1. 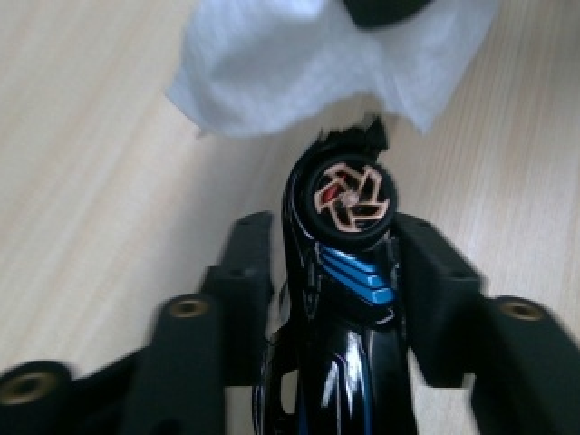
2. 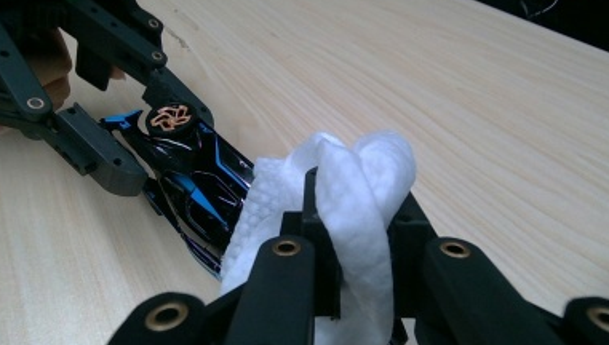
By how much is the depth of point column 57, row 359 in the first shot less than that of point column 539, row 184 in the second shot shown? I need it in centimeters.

6.9

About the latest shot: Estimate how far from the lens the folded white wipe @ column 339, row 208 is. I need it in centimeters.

7.6

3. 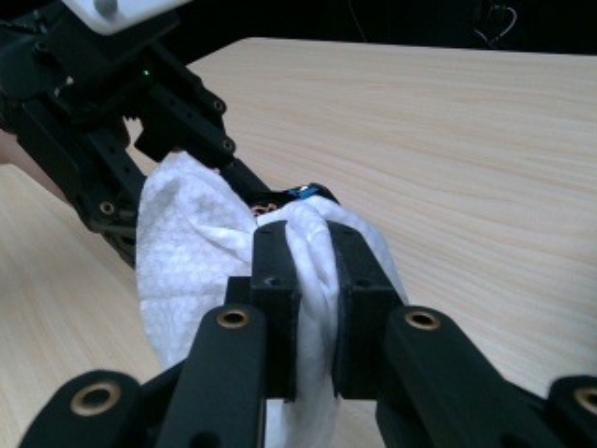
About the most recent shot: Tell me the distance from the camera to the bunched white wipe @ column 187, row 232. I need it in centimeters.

10.7

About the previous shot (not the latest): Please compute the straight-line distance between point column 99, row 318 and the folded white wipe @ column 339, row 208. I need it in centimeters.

14.1

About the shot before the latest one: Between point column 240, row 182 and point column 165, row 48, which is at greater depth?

point column 165, row 48

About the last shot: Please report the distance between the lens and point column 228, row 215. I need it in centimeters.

11.0

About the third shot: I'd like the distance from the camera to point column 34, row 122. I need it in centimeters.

14.5

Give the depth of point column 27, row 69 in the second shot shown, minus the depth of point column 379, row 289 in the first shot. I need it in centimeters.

6.2

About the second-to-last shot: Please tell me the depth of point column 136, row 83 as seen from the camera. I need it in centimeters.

28.4

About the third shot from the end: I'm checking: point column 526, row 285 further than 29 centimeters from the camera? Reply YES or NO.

NO

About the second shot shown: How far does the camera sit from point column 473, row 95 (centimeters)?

27.8

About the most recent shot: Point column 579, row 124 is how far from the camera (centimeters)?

29.9

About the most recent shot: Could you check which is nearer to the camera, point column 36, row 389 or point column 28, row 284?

point column 36, row 389

